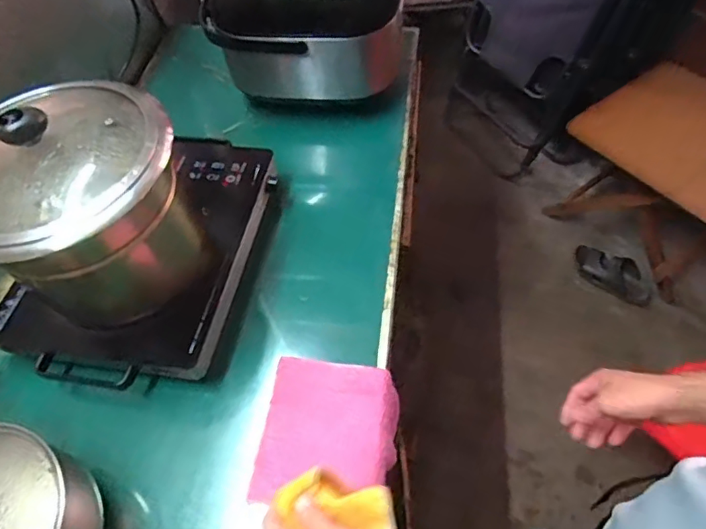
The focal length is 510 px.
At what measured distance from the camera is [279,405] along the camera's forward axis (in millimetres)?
664

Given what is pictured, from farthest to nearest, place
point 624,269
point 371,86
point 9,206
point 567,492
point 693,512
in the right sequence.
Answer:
point 624,269
point 567,492
point 371,86
point 9,206
point 693,512

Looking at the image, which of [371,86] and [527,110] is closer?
[371,86]

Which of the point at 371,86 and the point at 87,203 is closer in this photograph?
the point at 87,203

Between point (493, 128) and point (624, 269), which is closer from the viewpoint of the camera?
point (624, 269)

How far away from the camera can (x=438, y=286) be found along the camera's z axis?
5.460 ft

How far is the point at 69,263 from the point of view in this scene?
0.60m

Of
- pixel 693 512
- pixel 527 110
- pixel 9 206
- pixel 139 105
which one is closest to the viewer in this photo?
pixel 693 512

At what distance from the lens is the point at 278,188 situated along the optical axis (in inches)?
34.56

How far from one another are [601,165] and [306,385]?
1794 millimetres

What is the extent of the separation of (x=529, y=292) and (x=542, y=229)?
36.5cm

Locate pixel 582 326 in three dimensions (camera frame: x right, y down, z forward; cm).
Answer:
(75.3, 20.0, 166.2)

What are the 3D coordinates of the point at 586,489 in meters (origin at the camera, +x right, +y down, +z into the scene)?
(0.618, 0.594, 1.358)

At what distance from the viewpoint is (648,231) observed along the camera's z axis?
186.2 cm

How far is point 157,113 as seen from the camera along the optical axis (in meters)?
0.61

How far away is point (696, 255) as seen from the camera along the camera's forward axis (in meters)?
1.85

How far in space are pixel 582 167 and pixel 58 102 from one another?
1.99 metres

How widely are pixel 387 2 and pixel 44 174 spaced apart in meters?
0.63

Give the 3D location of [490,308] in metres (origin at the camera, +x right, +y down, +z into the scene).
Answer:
(0.453, 0.144, 1.671)

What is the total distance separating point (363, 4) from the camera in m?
0.85

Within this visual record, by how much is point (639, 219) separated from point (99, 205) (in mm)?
1892

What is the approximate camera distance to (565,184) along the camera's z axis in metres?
2.06

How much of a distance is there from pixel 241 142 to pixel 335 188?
246mm
